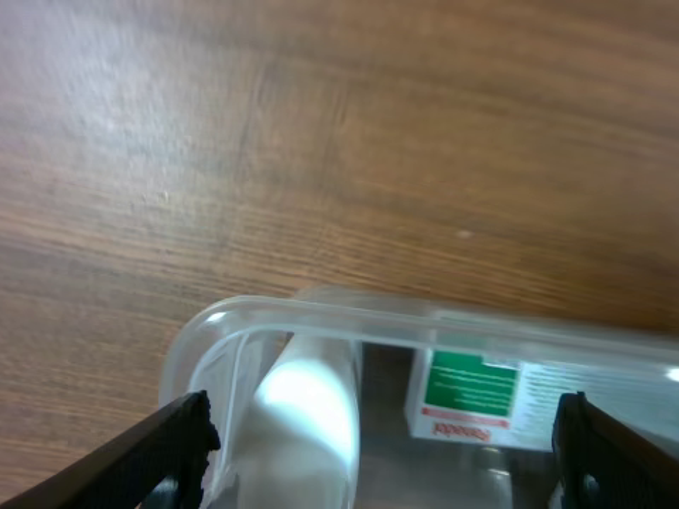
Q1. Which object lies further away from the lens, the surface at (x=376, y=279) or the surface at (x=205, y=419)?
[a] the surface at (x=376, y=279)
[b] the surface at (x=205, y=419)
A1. [a]

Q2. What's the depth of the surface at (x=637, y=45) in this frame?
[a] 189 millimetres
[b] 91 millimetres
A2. [a]

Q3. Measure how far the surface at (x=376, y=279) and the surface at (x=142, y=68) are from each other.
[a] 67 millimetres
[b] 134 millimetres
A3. [b]

